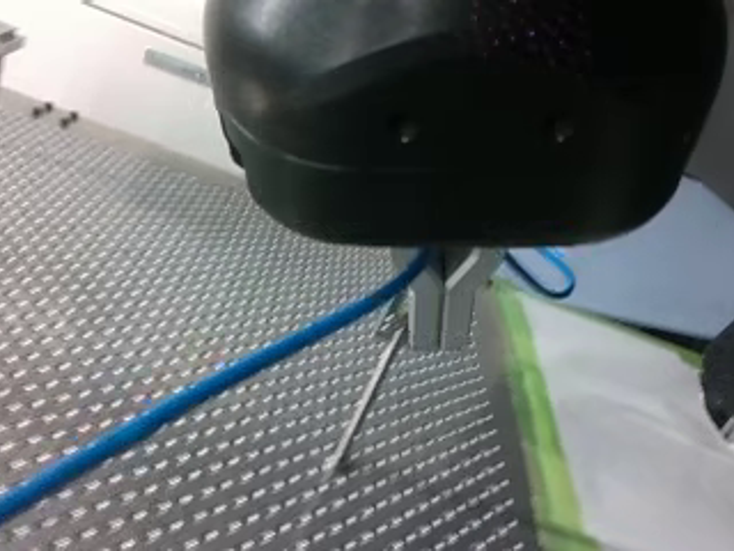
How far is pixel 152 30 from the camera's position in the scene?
1228 mm

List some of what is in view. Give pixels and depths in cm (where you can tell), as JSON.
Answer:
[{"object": "blue cable", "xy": [180, 398]}, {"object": "thin post", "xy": [361, 405], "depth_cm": 44.8}]

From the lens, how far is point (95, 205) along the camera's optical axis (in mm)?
657

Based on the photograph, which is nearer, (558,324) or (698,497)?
(698,497)

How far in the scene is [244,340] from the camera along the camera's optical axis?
55.5cm

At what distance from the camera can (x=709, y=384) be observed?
89.0 centimetres

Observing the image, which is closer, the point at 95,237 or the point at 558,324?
the point at 95,237

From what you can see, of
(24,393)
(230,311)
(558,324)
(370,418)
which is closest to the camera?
(24,393)

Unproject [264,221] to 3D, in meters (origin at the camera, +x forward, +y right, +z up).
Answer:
(0.775, -0.112, 0.059)

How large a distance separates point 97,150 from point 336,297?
31.8cm

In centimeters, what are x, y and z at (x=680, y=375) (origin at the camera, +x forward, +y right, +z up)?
(86.3, 39.3, -12.5)

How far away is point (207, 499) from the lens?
402 mm

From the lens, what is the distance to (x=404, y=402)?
0.563 m

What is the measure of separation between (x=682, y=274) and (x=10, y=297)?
0.925m

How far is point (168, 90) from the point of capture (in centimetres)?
126.8

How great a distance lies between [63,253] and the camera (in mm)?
568

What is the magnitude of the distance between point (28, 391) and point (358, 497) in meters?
0.212

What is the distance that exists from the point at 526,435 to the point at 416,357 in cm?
11.9
